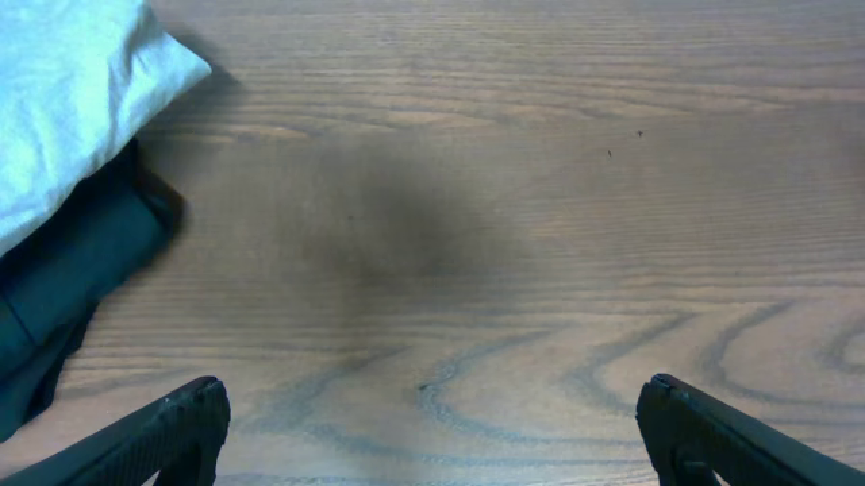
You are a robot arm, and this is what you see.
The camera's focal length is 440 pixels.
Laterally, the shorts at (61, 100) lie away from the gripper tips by 19 cm left.
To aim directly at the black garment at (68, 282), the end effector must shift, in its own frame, down.
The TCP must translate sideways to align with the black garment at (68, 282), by 21 cm left.
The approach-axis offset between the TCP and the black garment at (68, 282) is 14 cm.
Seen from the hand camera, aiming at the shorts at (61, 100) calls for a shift up.
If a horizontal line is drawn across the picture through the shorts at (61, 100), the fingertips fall below it.
